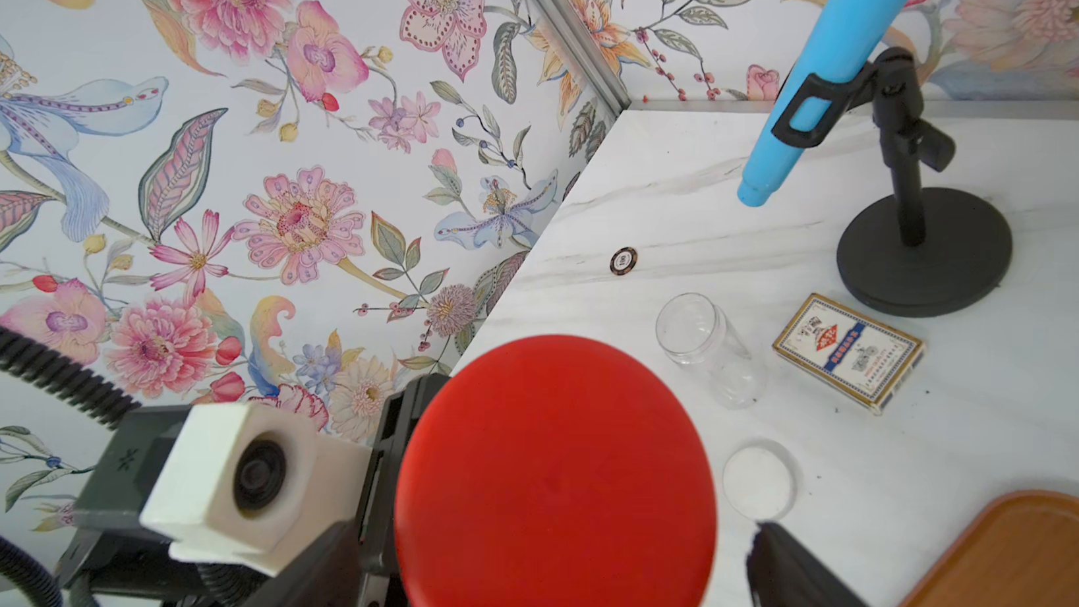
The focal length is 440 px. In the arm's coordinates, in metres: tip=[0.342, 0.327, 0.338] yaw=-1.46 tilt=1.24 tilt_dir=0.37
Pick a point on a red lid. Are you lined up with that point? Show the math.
Red lid: pixel (554, 519)
Going straight down, the gripper lands at: (557, 555)
Gap right in the picture ≈ 0.009 m
Gap up in the picture ≈ 0.003 m
Picture right, in the arm's axes = (cos(yaw), sin(yaw)) = (cos(-1.46), sin(-1.46)) = (0.111, -0.994)
Picture up, in the arm's axes = (-sin(yaw), cos(yaw)) = (0.994, 0.111)
Move = gap right × picture right + gap up × picture up = 0.009 × (0.111, -0.994) + 0.003 × (0.994, 0.111) = (0.004, -0.009) m
Target = tip + move = (0.342, 0.327) + (0.004, -0.009) = (0.346, 0.318) m
Length of the move = √(0.004² + (-0.009)²) = 0.010 m
Lined up (within 0.02 m)? 0.010 < 0.02, so yes
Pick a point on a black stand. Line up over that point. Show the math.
Black stand: pixel (923, 252)
Going straight down, the gripper lands at: (557, 555)
Gap right in the picture ≈ 0.148 m
Gap up in the picture ≈ 0.238 m
Picture right, in the arm's axes = (cos(yaw), sin(yaw)) = (cos(-1.46), sin(-1.46)) = (0.111, -0.994)
Picture up, in the arm's axes = (-sin(yaw), cos(yaw)) = (0.994, 0.111)
Move = gap right × picture right + gap up × picture up = 0.148 × (0.111, -0.994) + 0.238 × (0.994, 0.111) = (0.253, -0.121) m
Target = tip + move = (0.342, 0.327) + (0.253, -0.121) = (0.595, 0.206) m
Length of the move = √(0.253² + (-0.121)²) = 0.280 m
Lined up to begin with (within 0.02 m)? 0.280 ≥ 0.02, so no
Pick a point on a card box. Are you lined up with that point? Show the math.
Card box: pixel (847, 350)
Going straight down, the gripper lands at: (557, 555)
Gap right in the picture ≈ 0.070 m
Gap up in the picture ≈ 0.181 m
Picture right, in the arm's axes = (cos(yaw), sin(yaw)) = (cos(-1.46), sin(-1.46)) = (0.111, -0.994)
Picture up, in the arm's axes = (-sin(yaw), cos(yaw)) = (0.994, 0.111)
Move = gap right × picture right + gap up × picture up = 0.070 × (0.111, -0.994) + 0.181 × (0.994, 0.111) = (0.188, -0.049) m
Target = tip + move = (0.342, 0.327) + (0.188, -0.049) = (0.530, 0.278) m
Length of the move = √(0.188² + (-0.049)²) = 0.194 m
Lined up (within 0.02 m)? 0.194 ≥ 0.02, so no
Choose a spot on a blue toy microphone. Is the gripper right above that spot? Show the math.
Blue toy microphone: pixel (820, 60)
Going straight down, the gripper lands at: (557, 555)
Gap right in the picture ≈ 0.115 m
Gap up in the picture ≈ 0.238 m
Picture right, in the arm's axes = (cos(yaw), sin(yaw)) = (cos(-1.46), sin(-1.46)) = (0.111, -0.994)
Picture up, in the arm's axes = (-sin(yaw), cos(yaw)) = (0.994, 0.111)
Move = gap right × picture right + gap up × picture up = 0.115 × (0.111, -0.994) + 0.238 × (0.994, 0.111) = (0.249, -0.088) m
Target = tip + move = (0.342, 0.327) + (0.249, -0.088) = (0.591, 0.239) m
Length of the move = √(0.249² + (-0.088)²) = 0.264 m
Lined up (within 0.02 m)? 0.264 ≥ 0.02, so no
